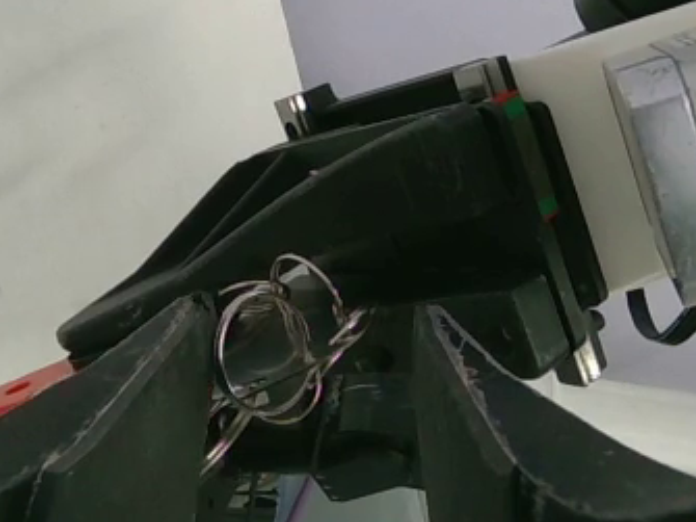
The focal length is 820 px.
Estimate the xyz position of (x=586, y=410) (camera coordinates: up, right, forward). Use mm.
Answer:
(-77, 124, 428)

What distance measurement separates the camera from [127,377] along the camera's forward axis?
0.104m

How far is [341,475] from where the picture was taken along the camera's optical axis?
1.485ft

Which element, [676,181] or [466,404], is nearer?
[466,404]

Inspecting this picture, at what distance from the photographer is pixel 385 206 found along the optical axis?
0.597ft

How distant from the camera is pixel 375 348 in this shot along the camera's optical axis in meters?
0.199

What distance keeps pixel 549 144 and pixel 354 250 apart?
2.00 inches

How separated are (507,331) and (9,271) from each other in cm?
24.3

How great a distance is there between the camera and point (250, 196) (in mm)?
221

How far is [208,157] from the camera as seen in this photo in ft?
1.676

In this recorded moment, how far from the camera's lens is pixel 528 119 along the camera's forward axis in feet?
0.580

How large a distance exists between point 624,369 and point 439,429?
67.6cm

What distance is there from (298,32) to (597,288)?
547mm

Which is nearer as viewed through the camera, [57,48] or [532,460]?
[532,460]

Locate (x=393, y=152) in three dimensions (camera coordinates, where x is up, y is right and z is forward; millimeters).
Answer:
(23, 10, 177)

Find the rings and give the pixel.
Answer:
[275,340]

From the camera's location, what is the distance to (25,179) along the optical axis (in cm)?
35.6

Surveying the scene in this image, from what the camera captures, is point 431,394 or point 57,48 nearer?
point 431,394
